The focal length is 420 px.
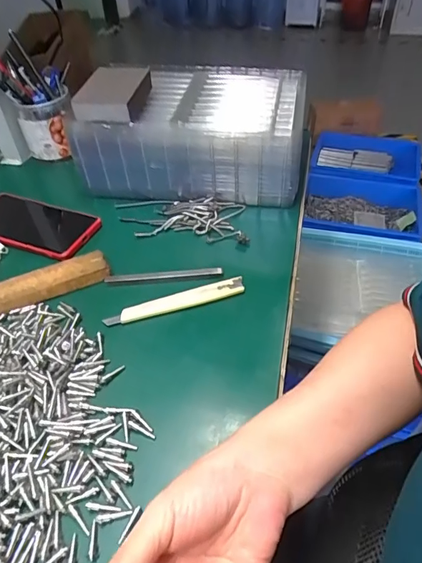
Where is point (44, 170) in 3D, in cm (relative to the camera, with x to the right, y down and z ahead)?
(-24.7, -16.4, 63.0)

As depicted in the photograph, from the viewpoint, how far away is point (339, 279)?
803mm

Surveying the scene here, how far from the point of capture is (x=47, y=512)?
0.949ft

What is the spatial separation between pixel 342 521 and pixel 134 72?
52.4 centimetres

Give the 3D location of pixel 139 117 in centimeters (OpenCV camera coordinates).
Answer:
(-8.3, -19.0, 49.0)

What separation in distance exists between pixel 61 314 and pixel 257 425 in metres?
0.236

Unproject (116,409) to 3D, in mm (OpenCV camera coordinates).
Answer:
(-76, 103, 342)

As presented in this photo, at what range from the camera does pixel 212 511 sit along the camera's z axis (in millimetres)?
233

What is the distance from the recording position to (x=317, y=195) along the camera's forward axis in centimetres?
153.9

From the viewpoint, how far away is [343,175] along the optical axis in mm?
1499

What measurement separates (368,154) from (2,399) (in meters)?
1.693

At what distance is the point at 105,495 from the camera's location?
0.296 meters

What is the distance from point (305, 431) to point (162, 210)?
1.102 feet

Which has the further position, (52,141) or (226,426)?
(52,141)

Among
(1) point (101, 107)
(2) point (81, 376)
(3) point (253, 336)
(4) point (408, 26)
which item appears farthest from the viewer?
(4) point (408, 26)

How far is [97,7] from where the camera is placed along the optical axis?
2304 millimetres

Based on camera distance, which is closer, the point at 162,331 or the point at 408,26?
the point at 162,331

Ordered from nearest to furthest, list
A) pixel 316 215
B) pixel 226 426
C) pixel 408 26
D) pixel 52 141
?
pixel 226 426, pixel 52 141, pixel 316 215, pixel 408 26

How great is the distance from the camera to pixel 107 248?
1.978 feet

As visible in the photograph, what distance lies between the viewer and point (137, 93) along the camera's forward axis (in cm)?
49.0

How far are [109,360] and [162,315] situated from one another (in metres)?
0.066

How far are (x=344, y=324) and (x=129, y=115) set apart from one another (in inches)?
19.90
